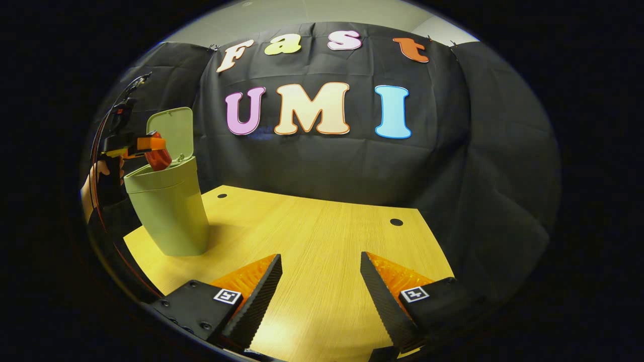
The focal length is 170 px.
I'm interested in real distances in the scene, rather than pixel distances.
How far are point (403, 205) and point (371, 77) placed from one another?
719 millimetres

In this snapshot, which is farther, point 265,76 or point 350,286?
point 265,76

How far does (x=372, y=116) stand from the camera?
609mm

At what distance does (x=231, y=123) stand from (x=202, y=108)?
37.1 cm

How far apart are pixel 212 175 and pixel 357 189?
915mm

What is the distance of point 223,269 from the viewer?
336mm

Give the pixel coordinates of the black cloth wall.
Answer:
(453, 151)

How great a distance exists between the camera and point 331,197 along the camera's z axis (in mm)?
804

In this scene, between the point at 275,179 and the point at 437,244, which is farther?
the point at 275,179

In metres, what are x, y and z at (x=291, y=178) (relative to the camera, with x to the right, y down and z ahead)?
(-0.135, -0.107, 0.809)

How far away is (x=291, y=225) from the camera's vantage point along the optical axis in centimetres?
57.5

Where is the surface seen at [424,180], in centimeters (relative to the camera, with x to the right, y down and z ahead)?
(49.8, -9.0, 66.3)

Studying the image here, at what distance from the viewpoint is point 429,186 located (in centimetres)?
66.9

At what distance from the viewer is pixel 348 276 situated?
0.356 m

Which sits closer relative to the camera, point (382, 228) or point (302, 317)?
point (302, 317)

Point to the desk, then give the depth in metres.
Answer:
(322, 236), 0.519 metres

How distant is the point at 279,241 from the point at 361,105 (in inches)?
27.06

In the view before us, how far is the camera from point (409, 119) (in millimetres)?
574

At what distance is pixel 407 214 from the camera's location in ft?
2.181
